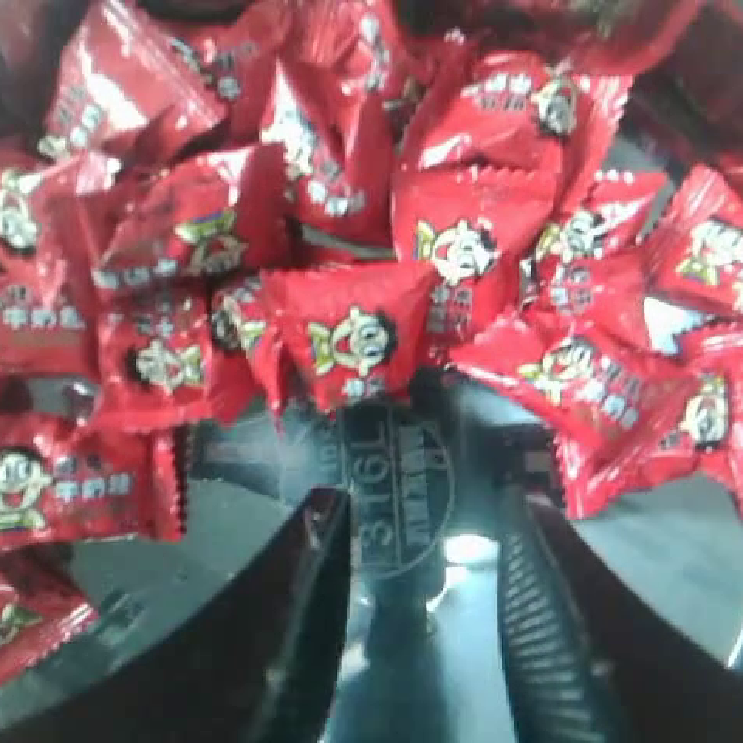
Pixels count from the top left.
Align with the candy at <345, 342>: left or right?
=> left
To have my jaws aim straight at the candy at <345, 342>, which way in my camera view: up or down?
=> up
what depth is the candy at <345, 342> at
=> about 14 centimeters
